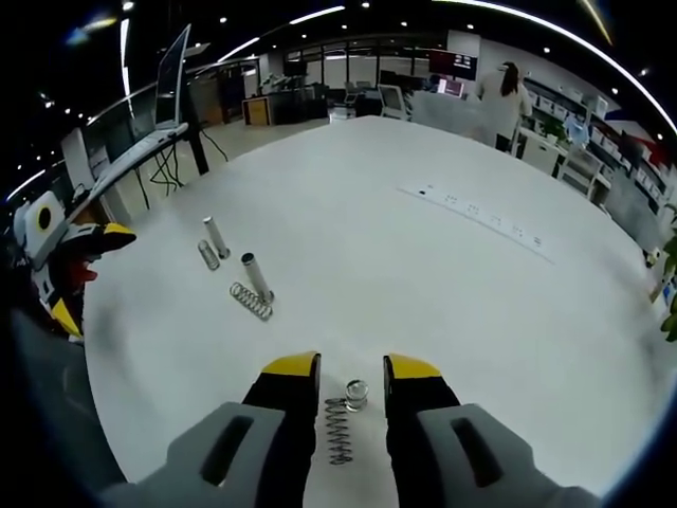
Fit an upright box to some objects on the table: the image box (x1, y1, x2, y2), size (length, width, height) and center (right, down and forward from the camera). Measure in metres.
metal cylindrical pin: [241, 253, 274, 305]; [0.016, 0.010, 0.058]; [-0.070, 0.026, 0.191] m

